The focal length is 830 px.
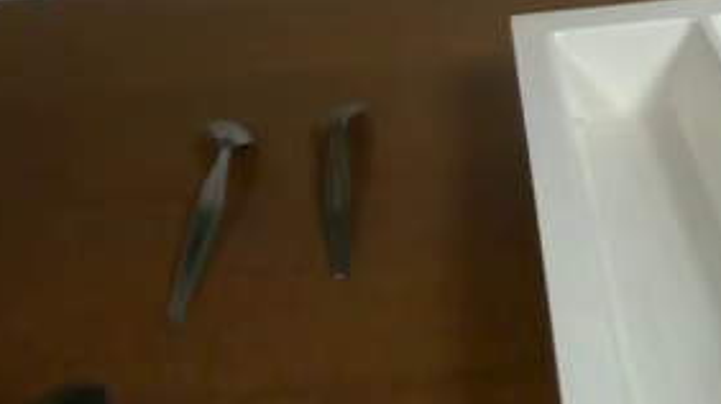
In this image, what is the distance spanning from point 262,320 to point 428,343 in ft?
0.234

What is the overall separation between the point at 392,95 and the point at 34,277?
0.635 ft

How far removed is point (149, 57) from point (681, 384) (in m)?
0.395

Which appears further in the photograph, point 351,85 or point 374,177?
point 351,85

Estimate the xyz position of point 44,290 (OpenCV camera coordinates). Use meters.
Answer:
(-0.134, 0.037, 0.397)

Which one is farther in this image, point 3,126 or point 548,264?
point 3,126

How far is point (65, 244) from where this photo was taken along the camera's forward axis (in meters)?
0.421

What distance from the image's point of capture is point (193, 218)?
0.416 m

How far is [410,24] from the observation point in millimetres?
524

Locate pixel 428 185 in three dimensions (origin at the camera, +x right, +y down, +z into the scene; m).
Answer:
(0.033, -0.008, 0.398)

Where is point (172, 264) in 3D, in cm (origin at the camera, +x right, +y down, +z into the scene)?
(-8.1, 2.7, 39.3)

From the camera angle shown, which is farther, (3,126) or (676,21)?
(3,126)

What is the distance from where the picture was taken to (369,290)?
0.353 m

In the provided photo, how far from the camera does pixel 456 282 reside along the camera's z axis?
34.5cm

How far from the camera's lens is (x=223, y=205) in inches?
16.47

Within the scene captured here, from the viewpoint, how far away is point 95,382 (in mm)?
349

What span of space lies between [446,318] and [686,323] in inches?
3.68

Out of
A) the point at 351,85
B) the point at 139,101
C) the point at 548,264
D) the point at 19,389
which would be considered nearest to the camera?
the point at 548,264

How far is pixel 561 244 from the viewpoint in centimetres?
28.3

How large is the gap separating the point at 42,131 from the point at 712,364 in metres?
0.386

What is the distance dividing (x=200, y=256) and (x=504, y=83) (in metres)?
0.183

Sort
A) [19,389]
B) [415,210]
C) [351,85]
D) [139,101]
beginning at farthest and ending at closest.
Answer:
1. [139,101]
2. [351,85]
3. [415,210]
4. [19,389]

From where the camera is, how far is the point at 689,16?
1.236 ft
